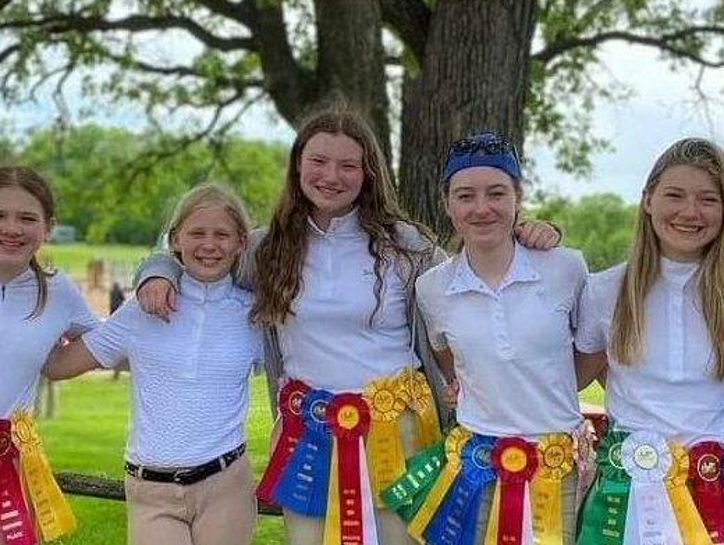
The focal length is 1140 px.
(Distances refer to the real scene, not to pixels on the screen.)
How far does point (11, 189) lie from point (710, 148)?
211cm

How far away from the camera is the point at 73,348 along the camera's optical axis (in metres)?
3.71

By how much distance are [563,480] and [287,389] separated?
2.98 ft

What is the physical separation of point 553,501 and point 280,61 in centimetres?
719

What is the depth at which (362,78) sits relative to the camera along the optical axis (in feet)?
31.2

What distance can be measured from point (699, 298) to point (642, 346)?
22cm

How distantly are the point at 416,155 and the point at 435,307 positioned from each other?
9.34 ft

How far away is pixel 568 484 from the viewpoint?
135 inches

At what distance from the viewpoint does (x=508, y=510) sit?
3.37m

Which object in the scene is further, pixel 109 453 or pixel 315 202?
pixel 109 453

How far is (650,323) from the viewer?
10.9 ft

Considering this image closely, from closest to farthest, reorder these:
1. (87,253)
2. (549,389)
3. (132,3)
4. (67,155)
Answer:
(549,389) < (132,3) < (67,155) < (87,253)

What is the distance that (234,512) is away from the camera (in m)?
3.53

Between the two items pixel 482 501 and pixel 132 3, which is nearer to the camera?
pixel 482 501

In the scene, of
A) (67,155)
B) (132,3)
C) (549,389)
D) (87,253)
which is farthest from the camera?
(87,253)

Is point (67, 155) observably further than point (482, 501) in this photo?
Yes

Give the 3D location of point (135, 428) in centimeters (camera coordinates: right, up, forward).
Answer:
(-71, -49, 358)

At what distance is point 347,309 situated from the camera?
11.8ft

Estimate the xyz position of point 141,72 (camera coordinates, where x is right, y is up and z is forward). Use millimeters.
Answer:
(-2418, 2189, 12509)

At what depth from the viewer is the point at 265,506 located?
4321mm

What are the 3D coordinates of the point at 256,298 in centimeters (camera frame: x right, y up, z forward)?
(-34, -8, 364)

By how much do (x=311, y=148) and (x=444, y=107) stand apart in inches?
102

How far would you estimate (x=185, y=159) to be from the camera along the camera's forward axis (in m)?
13.5
